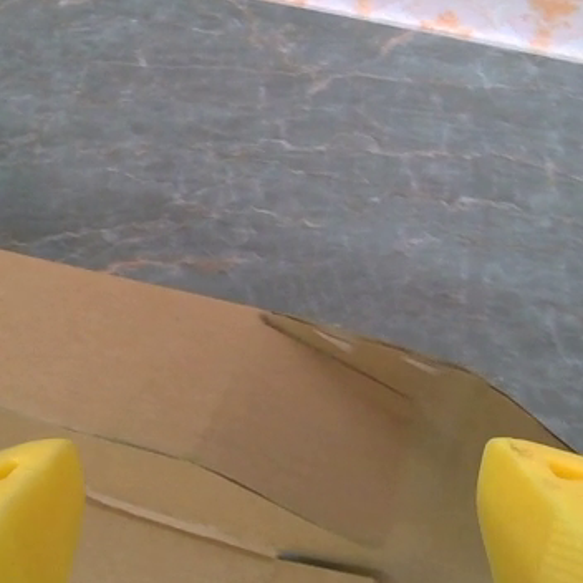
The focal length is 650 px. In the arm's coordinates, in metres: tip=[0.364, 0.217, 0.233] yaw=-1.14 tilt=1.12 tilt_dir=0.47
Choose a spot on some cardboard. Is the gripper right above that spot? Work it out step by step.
Cardboard: at (280, 464)
Spot straight below the gripper: below the image
Gap right in the image ≈ -0.005 m
Gap up in the image ≈ 0.022 m
Image right, in the arm's axes = (cos(yaw), sin(yaw)) = (cos(-1.14), sin(-1.14)) = (0.418, -0.909)
Image up, in the arm's axes = (-sin(yaw), cos(yaw)) = (0.909, 0.418)
Move = gap right * image right + gap up * image up = -0.005 * (0.418, -0.909) + 0.022 * (0.909, 0.418) = (0.018, 0.014) m
Goal = tip + move = (0.364, 0.217) + (0.018, 0.014) = (0.382, 0.231) m
Distance to move = sqrt(0.018^2 + 0.014^2) = 0.023 m
Lined up (within 0.02 m)? 0.023 >= 0.02, so no
